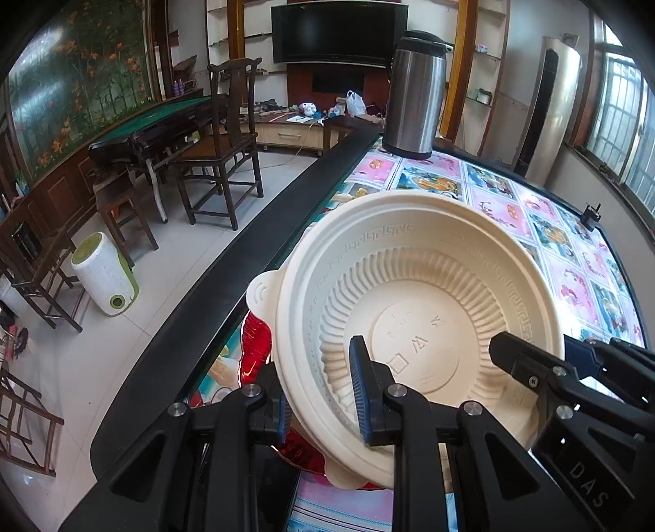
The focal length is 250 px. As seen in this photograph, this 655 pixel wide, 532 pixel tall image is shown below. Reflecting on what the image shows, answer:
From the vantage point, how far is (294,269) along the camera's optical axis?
0.314 feet

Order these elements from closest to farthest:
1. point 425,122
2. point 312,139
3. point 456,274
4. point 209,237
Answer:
point 456,274 < point 425,122 < point 209,237 < point 312,139

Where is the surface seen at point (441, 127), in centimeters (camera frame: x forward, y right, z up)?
(180.5, 104.5, 135.0)

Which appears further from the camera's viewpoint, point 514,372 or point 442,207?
point 442,207

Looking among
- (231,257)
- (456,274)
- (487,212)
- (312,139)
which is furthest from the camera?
(312,139)

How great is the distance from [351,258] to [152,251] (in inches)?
65.05

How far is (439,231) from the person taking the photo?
0.13m

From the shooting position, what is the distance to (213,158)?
1.09 m

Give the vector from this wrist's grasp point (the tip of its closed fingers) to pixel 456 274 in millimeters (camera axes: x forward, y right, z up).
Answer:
(10, 81, 37)

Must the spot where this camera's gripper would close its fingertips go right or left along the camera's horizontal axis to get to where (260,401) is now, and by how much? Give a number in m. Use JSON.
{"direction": "left", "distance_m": 0.021}

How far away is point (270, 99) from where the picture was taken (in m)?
2.18

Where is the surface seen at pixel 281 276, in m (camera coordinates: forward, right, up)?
(0.098, -0.017, 0.000)

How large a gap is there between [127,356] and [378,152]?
1.32 meters

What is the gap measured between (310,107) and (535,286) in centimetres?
252.7

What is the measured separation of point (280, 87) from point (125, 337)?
8.514 feet

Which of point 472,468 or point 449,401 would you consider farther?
point 449,401

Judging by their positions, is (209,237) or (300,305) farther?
(209,237)

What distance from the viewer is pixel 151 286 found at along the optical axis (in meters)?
1.17

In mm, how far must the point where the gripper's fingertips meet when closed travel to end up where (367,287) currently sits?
40

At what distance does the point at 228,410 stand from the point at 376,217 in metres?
0.11

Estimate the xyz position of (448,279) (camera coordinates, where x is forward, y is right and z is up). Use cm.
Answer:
(14.3, 7.6, -0.1)

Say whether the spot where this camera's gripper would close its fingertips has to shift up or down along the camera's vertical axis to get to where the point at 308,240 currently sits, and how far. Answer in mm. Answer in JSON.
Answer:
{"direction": "up", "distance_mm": 50}

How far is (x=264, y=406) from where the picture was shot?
0.07 meters

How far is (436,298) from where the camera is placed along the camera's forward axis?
14.3 centimetres

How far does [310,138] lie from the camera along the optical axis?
198.9cm

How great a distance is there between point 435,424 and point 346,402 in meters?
0.05

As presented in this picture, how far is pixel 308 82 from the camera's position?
1933 mm
